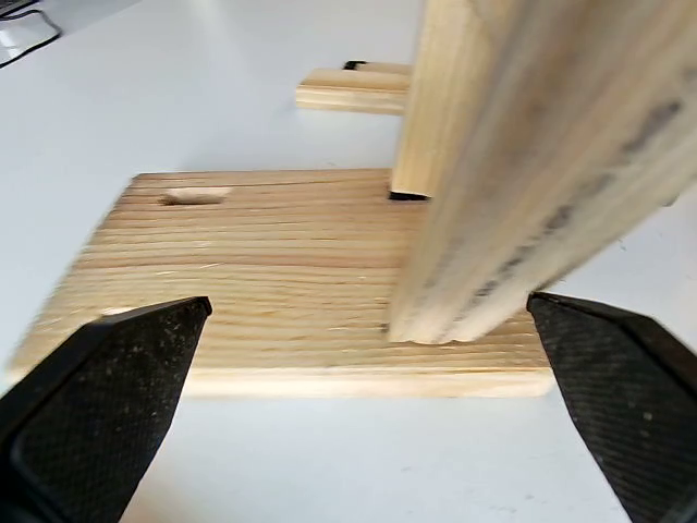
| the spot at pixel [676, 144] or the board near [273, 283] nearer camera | The spot at pixel [676, 144]. |
